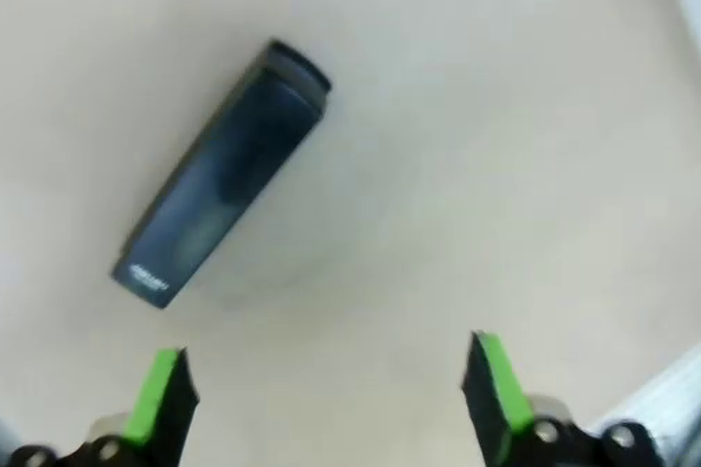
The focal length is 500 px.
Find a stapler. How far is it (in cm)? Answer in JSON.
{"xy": [223, 173], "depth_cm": 17.7}
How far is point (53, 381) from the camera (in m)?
0.261
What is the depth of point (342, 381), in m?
0.265
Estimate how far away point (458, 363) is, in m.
0.265
